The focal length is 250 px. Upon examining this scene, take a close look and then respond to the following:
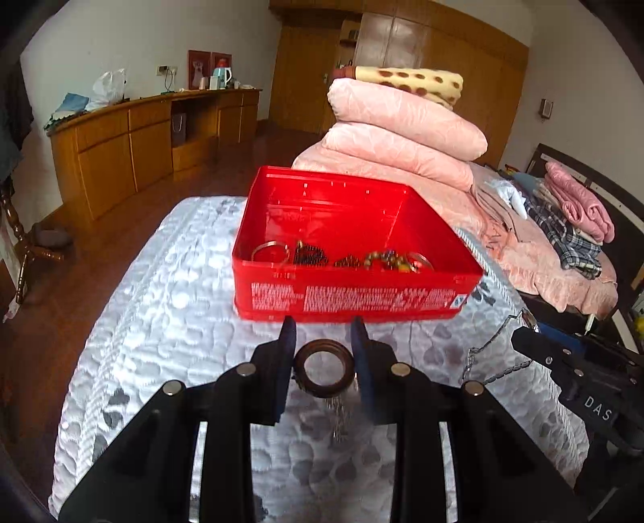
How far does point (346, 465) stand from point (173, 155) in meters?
1.957

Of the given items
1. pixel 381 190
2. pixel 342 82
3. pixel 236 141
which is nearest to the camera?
pixel 381 190

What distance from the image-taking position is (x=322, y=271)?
0.611ft

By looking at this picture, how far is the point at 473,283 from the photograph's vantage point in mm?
223

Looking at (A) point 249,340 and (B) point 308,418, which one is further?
(A) point 249,340

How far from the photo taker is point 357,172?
0.788m

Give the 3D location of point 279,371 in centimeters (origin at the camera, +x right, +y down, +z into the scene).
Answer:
(-1.6, 3.9, 8.3)

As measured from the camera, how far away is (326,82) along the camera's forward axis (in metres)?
3.034

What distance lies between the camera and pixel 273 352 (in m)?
0.092

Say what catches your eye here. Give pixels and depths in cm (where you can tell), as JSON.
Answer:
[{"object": "dark brown ring", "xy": [324, 370]}, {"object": "grey quilted bedspread", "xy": [169, 306], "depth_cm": 20.8}, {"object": "red box", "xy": [350, 296], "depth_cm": 20.8}]

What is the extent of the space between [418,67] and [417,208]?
3.250m

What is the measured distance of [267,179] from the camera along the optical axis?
354 millimetres

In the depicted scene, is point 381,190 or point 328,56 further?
point 328,56

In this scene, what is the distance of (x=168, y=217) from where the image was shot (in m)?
0.325

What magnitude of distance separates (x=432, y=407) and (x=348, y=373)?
0.179ft

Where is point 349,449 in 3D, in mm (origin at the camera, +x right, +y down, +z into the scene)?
(18, 134, 141)

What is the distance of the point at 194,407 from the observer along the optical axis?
0.205ft

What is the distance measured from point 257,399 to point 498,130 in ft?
12.653
